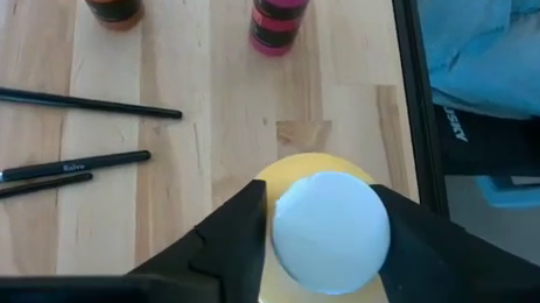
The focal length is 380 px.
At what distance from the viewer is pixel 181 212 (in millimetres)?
242

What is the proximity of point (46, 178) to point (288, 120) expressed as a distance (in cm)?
15.7

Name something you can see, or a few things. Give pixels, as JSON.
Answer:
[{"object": "yellow paint bottle", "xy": [308, 167]}]

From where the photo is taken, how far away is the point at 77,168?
236 mm

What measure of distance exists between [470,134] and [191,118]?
474 millimetres

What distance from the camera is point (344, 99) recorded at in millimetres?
268

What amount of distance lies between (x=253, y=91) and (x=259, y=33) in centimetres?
4.0

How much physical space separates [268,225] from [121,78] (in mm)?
193

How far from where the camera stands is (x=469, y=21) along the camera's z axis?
15.16 inches

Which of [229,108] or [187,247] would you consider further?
[229,108]

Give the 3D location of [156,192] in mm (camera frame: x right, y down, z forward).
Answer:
(-71, 26, 242)

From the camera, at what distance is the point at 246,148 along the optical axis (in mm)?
254

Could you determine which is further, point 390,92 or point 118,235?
point 390,92

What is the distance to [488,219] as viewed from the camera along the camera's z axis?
1.084 m

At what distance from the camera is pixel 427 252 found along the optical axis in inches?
2.78

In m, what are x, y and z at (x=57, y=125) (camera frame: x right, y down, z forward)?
(-0.134, -0.017, 0.242)

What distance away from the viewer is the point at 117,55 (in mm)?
255

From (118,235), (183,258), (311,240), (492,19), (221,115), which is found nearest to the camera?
(183,258)
